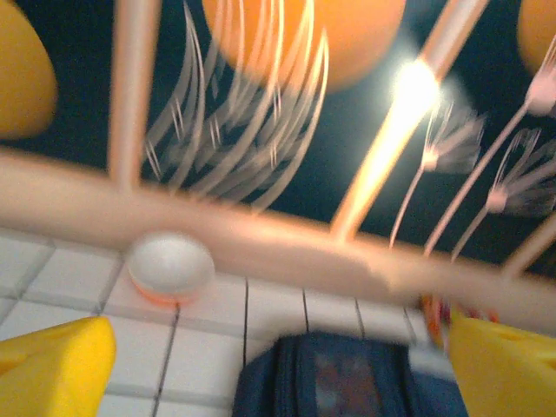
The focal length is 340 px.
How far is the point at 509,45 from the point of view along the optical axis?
417 mm

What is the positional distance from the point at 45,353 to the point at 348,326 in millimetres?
553

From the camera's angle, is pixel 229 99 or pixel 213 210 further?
pixel 213 210

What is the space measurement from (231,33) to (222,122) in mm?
109

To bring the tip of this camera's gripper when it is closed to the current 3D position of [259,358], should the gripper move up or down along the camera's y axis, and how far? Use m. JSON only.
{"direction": "down", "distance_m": 0.148}

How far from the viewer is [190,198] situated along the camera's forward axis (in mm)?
520

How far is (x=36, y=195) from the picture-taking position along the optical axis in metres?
0.501

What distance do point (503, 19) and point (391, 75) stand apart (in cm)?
13.6

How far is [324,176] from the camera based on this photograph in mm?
510

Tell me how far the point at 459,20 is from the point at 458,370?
43.9 centimetres

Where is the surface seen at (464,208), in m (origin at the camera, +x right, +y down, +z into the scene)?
(0.305, -0.002, 0.554)

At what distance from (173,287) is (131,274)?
67 millimetres

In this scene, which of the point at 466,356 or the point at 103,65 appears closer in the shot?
the point at 466,356

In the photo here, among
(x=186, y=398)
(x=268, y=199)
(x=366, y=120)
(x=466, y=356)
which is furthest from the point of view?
(x=268, y=199)

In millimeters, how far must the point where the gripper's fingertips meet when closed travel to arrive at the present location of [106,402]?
378

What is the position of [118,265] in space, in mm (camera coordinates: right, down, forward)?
(-240, 84, 521)

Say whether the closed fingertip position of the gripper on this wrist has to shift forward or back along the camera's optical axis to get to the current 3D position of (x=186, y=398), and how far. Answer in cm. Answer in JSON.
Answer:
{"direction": "forward", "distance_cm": 30.7}

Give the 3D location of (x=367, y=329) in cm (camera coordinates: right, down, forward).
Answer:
(15.3, 20.1, 57.8)

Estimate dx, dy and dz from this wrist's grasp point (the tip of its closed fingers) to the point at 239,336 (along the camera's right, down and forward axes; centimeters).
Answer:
(-5.4, 14.6, 39.6)

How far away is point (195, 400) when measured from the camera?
0.402 metres

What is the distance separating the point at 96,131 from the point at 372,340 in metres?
0.464

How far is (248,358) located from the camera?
467 mm

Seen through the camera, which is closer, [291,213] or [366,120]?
[366,120]

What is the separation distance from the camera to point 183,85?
16.83 inches

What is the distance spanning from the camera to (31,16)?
37.8 centimetres

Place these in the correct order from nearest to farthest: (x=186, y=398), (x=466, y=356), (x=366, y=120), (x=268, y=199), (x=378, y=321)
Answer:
(x=466, y=356)
(x=186, y=398)
(x=366, y=120)
(x=268, y=199)
(x=378, y=321)

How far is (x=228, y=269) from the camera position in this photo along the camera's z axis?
586 millimetres
